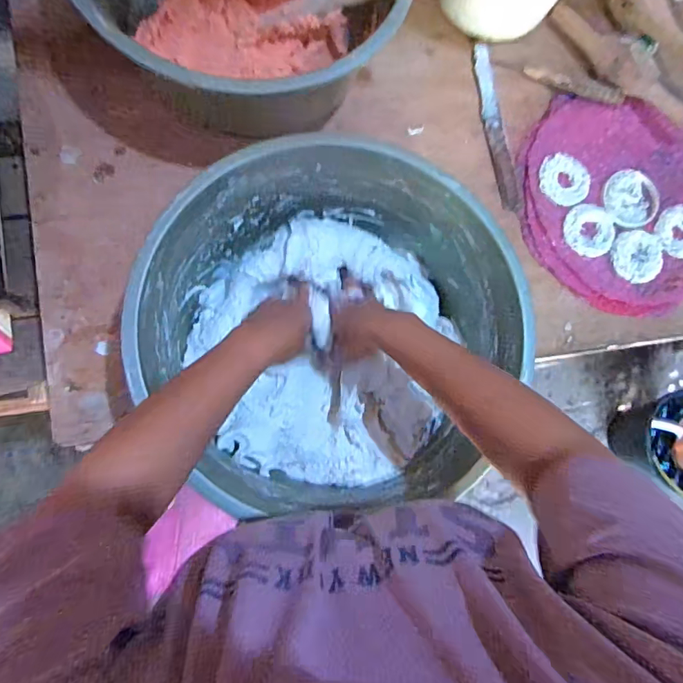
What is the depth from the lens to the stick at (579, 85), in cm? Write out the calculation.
Edge pixels: (522, 70), (624, 98)
Real size parallel to the image plane ≈ 16.6 cm
Apparent size = √((624 − 522)² + (98 − 70)²) = 106 px
Focal length ≈ 480 px
Depth = focal length × real size ÷ apparent size = 480 × 16.6 ÷ 106 = 75.2 cm
